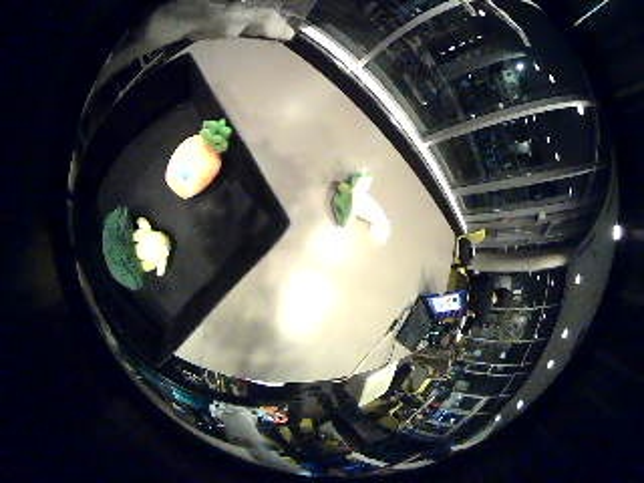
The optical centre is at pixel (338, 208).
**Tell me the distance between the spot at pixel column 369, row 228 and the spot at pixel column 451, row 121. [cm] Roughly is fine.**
Approximately 196 centimetres.

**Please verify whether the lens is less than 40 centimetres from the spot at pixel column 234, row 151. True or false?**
True.

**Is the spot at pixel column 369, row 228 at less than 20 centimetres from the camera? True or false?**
False.

